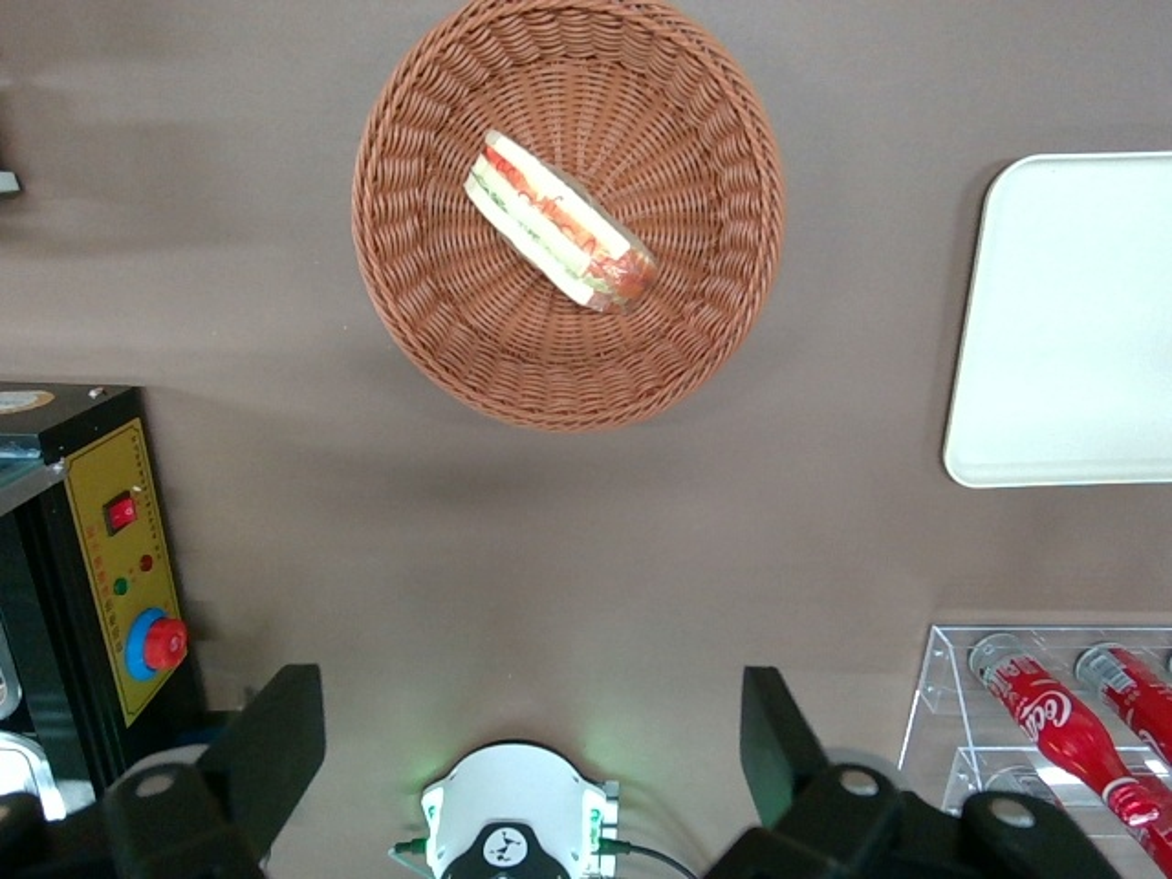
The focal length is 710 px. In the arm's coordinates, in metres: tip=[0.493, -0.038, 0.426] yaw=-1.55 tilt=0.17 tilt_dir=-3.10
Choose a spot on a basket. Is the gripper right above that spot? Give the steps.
Basket: pixel (612, 90)
Going straight down, the gripper lands at: (569, 340)
Error right in the picture ≈ 0.033 m
Error up in the picture ≈ 0.175 m
Picture right, in the arm's axes = (cos(yaw), sin(yaw)) = (cos(-1.55), sin(-1.55)) = (0.021, -1.000)
Picture up, in the arm's axes = (-sin(yaw), cos(yaw)) = (1.000, 0.021)
Move = error right * picture right + error up * picture up = 0.033 * (0.021, -1.000) + 0.175 * (1.000, 0.021) = (0.176, -0.029) m
Goal = tip + move = (0.493, -0.038) + (0.176, -0.029) = (0.669, -0.067) m
Length of the move = sqrt(0.176^2 + (-0.029)^2) = 0.178 m
Lined up (within 0.02 m)? 0.178 >= 0.02, so no
